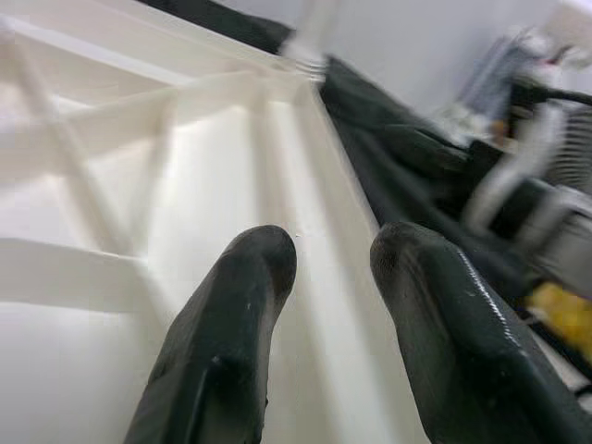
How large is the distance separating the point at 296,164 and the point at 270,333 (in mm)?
202

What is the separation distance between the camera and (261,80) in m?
0.341

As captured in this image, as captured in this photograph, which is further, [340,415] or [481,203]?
[481,203]

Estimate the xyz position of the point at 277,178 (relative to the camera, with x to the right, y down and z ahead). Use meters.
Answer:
(-0.014, -0.026, 0.245)

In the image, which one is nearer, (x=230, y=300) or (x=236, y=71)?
(x=230, y=300)

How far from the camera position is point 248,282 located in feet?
0.220

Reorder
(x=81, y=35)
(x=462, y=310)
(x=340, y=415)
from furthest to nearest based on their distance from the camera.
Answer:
(x=81, y=35)
(x=340, y=415)
(x=462, y=310)

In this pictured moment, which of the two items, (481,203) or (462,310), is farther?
(481,203)

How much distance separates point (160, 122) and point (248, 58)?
0.143m

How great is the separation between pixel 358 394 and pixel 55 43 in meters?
0.302

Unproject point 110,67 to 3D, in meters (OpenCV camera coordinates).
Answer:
(-0.134, -0.107, 0.266)

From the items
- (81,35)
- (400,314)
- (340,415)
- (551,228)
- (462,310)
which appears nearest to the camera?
(462,310)

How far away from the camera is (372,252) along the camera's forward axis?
0.099 meters

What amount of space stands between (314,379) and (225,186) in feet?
0.410

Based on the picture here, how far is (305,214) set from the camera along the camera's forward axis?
22.6cm

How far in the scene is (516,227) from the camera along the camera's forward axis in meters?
0.230

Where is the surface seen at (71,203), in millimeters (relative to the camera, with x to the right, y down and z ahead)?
(-101, -7, 166)

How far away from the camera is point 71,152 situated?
175mm

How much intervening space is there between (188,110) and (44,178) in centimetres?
11.9

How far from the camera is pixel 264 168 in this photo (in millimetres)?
258

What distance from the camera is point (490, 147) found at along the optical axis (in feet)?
0.790

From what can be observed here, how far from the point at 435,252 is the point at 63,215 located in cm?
15.4

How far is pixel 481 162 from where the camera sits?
24.1 centimetres
